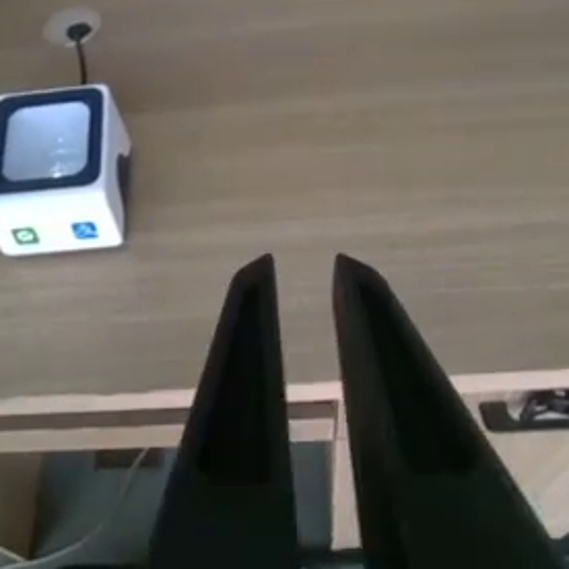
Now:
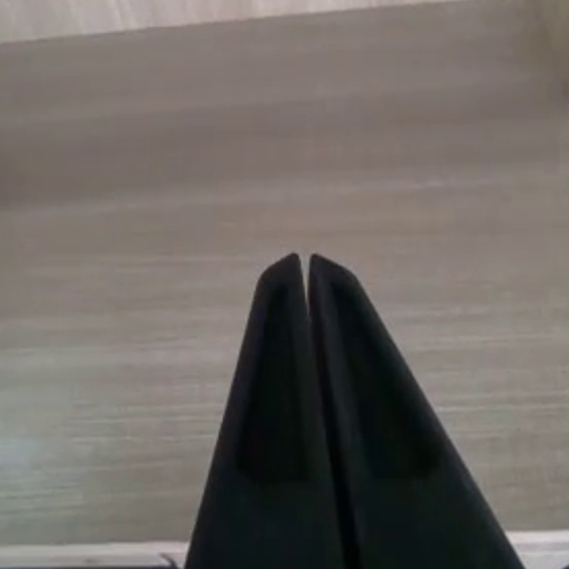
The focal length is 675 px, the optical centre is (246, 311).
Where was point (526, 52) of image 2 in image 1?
out of view
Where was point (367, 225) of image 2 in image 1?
[519, 120]
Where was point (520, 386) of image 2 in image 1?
out of view
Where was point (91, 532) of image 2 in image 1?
[306, 374]
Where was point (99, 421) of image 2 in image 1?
[297, 283]
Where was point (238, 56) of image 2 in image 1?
out of view
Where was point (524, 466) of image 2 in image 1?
out of view
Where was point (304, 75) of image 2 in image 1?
out of view
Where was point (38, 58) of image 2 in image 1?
out of view
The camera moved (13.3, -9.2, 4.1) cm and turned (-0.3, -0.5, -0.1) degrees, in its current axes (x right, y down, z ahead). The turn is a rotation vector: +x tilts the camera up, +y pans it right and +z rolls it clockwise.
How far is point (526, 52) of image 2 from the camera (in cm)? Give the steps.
Match in image 1: out of view, so can't triangulate
Estimated depth ≈ 56.0 cm
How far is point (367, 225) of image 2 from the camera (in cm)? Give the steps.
Match in image 1: (519, 120)
Lens distortion: small
Corrected for the turn = (519, 120) rotated by (0.3, 0.5, 0.1) degrees = (527, 116)
Shift in x = 527 - 367 = 160 px
Pixels from centre = 527 - 246 = 281 px
Depth = (focal length · move right - pixels from centre · move ahead) / shift = (675 · 13.3 - 281 · 4.1) / 160 = (8977.5 - 1152.1) / 160 = 7825.4 / 160 = 48.9 cm
